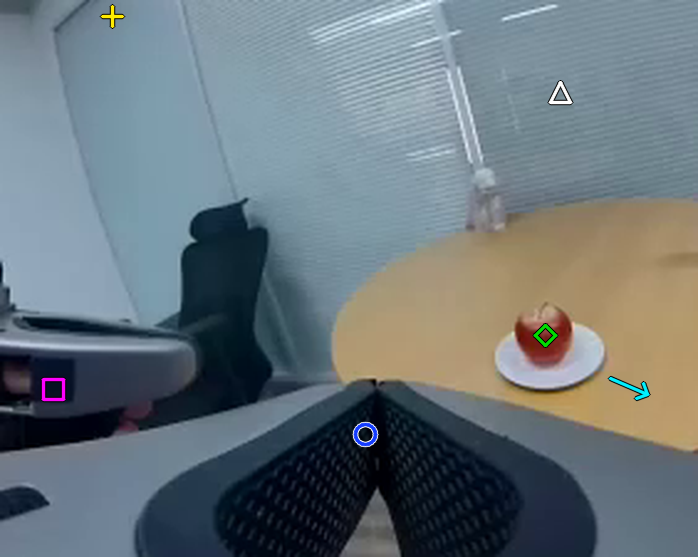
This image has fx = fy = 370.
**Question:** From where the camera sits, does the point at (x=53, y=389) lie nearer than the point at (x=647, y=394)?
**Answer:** Yes

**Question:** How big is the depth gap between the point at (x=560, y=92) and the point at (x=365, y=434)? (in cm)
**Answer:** The point at (x=560, y=92) is 92.1 centimetres farther back.

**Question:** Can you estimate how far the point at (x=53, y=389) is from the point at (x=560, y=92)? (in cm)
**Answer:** The distance is about 138.1 centimetres.

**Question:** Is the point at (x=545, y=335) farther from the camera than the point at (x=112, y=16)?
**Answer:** No

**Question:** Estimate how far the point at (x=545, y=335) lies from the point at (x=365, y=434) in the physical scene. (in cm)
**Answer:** About 42.9 centimetres apart.

